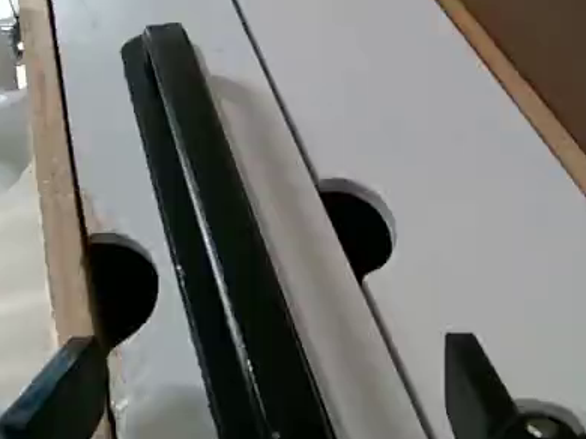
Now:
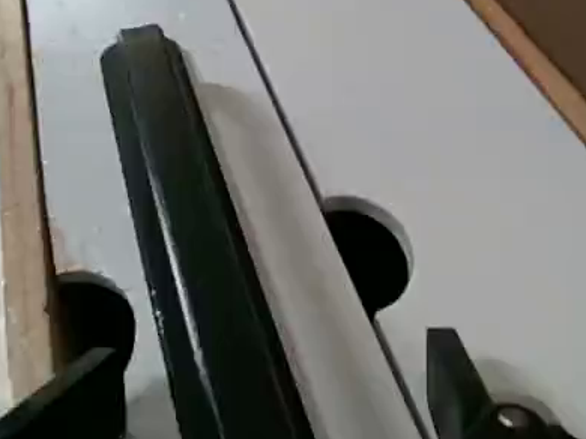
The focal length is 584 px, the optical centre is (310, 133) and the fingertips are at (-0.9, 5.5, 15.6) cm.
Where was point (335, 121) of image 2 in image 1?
[330, 114]
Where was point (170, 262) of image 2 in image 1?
[199, 226]
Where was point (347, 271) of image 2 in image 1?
[340, 243]
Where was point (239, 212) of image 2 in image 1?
[247, 187]
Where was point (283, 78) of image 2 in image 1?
[284, 75]
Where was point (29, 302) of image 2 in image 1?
[66, 258]
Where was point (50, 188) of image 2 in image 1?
[78, 162]
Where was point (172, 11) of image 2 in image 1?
[182, 11]
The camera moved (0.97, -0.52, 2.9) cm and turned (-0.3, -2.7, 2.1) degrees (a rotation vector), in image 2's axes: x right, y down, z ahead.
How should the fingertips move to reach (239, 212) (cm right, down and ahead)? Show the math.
Match in image 1: (247, 187)
Lens distortion: small
Without the rotation = (247, 187) rotated by (0.3, 2.7, -2.1) degrees = (277, 185)
Disparity in x = 277 - 239 = 38 px
Pixels from centre = 277 - 310 = -33 px
Depth = (focal length * move right - pixels from centre * move ahead) / disparity = (584 * 0.97 - (-33) * 2.9) / 38 = (566.48 - (-95.7)) / 38 = 662.18 / 38 = 17.4 cm
Right of the camera = (x - centre x) * depth / focal length = (239 - 310) * 17.4 / 584 = -2.1 cm
Down from the camera = (y - centre y) * depth / focal length = (212 - 133) * 17.4 / 584 = 2.4 cm
Offset = (right, down, depth) - fingertips = (-2.1, 2.4, 17.4) - (-0.9, 5.5, 15.6) = (-1.2, -3.1, 1.8) cm
Between the fingers? no
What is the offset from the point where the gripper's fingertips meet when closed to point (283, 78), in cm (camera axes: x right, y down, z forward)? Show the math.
Match in image 1: (284, 75)
Lens distortion: small
Without the rotation = (284, 75) rotated by (0.3, 2.7, -2.1) degrees = (309, 72)
Disparity in x = 309 - 283 = 26 px
Pixels from centre = 309 - 310 = -1 px
Depth = (focal length * move right - pixels from centre * move ahead) / disparity = (584 * 0.97 - (-1) * 2.9) / 26 = (566.48 - (-2.9)) / 26 = 569.38 / 26 = 21.9 cm
Right of the camera = (x - centre x) * depth / focal length = (283 - 310) * 21.9 / 584 = -1.0 cm
Down from the camera = (y - centre y) * depth / focal length = (78 - 133) * 21.9 / 584 = -2.1 cm
Offset = (right, down, depth) - fingertips = (-1.0, -2.1, 21.9) - (-0.9, 5.5, 15.6) = (-0.1, -7.6, 6.3) cm
Between the fingers? no
